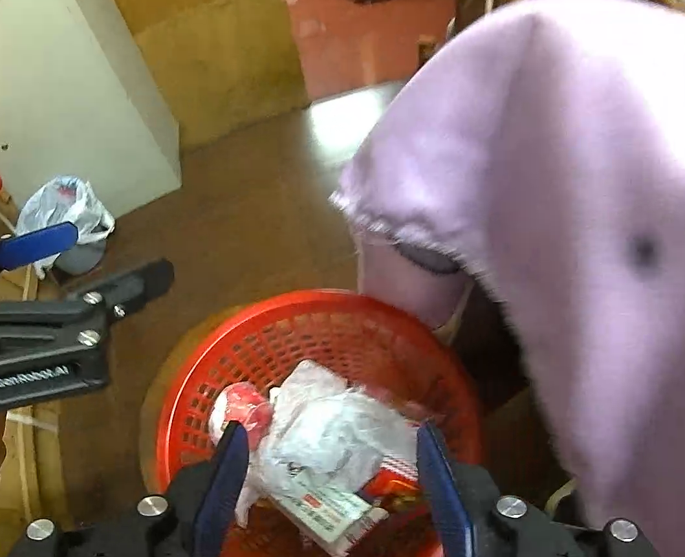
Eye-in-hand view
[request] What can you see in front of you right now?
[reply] A red plastic basket holding crumpled plastic and packaging stands on a brown floor beside a draped light purple cloth, with dark gripper parts showing at the left and bottom of the view.
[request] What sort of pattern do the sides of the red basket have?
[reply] They have a grid of small openings.
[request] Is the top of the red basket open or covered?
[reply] Open
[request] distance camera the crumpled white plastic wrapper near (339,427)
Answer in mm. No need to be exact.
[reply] 257
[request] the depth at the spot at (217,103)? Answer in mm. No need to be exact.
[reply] 1338
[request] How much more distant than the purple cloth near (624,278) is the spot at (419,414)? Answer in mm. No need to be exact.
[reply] 185
